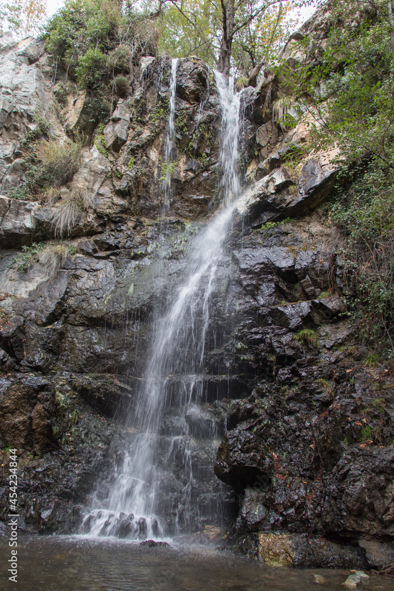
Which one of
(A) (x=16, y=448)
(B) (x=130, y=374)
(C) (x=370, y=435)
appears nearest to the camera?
(C) (x=370, y=435)

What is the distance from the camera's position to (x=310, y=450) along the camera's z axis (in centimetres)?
459

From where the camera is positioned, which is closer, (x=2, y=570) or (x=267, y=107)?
(x=2, y=570)

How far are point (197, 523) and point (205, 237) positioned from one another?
6838mm

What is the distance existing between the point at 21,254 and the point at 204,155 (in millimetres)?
6622

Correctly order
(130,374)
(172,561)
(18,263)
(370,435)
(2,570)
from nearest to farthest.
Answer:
(2,570) → (172,561) → (370,435) → (130,374) → (18,263)

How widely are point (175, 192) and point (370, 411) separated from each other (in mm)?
8151

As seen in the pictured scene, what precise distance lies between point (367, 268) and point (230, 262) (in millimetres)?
3090

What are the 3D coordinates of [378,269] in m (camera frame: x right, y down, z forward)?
(3.53, -0.50, 5.84)

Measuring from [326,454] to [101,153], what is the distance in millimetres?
10043

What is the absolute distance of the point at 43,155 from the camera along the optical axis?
31.3 feet

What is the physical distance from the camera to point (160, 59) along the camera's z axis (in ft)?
36.4

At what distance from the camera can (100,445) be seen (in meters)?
5.68

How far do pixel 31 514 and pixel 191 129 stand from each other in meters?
11.0

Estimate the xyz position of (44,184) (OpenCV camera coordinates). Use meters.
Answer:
(-4.76, -3.45, 9.34)

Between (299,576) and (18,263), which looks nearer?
(299,576)

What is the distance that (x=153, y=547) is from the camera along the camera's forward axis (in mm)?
3918

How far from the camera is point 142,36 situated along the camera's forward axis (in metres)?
11.8

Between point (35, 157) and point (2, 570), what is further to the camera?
point (35, 157)

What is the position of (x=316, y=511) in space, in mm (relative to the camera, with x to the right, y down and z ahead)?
(1596, 2887, 4012)

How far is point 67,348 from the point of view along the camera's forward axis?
6754 millimetres

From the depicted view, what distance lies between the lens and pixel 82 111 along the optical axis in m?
10.8

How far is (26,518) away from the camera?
14.7 feet
